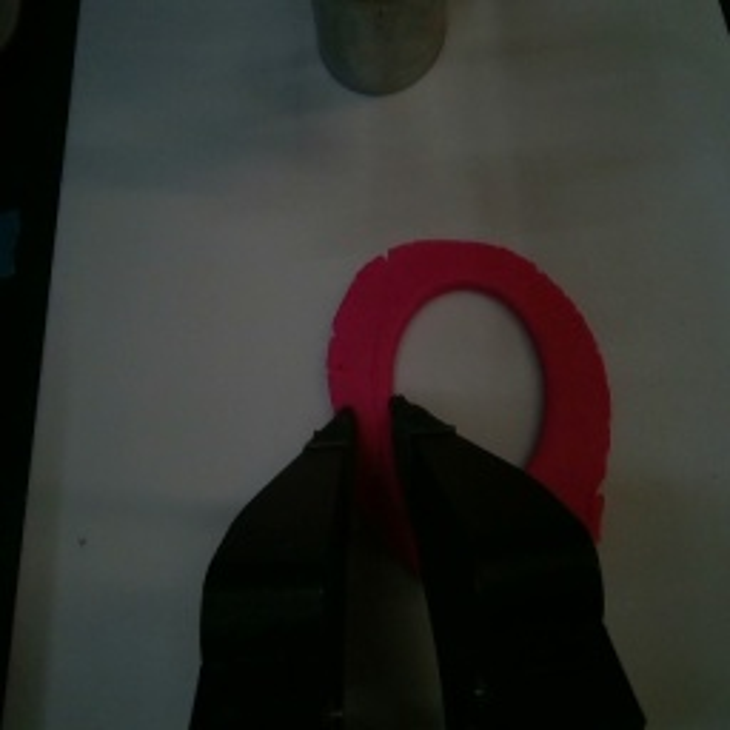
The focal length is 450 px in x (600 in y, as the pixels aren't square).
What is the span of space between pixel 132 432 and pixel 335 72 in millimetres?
127

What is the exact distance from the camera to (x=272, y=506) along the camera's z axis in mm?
91

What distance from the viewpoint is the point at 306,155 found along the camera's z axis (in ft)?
0.559

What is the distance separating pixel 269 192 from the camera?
0.168 meters

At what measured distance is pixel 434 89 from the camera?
6.79 inches

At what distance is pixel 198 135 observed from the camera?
0.577 ft

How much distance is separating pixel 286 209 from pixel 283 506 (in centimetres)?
10.0

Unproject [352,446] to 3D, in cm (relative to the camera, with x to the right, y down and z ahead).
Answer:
(-0.4, 1.8, 13.2)

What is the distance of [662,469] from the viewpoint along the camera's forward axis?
5.41 inches

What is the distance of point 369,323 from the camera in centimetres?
15.0

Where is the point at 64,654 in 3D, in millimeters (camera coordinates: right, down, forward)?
(-95, 68, 138)

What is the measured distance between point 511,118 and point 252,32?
110mm

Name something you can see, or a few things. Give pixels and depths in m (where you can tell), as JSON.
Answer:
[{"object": "white board", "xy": [172, 286], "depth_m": 0.164}, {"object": "pink dough ring", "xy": [543, 343]}]

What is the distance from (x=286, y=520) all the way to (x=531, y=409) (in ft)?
0.299

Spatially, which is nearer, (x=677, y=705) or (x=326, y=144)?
(x=677, y=705)

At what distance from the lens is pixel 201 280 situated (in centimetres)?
16.2
